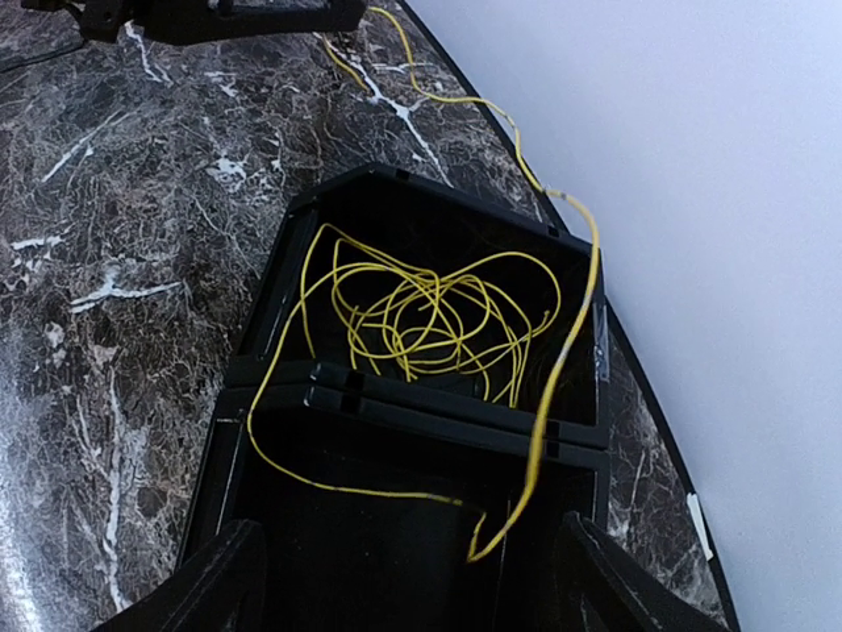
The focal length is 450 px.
Gripper direction (vertical, image) to get away from the black three-compartment bin at x=358, y=562: up.
The black three-compartment bin at x=358, y=562 is the target; the vertical direction the black tray at x=428, y=224 needs to travel in the image is down.
To line up with the black three-compartment bin at x=358, y=562, the gripper should sidestep left.
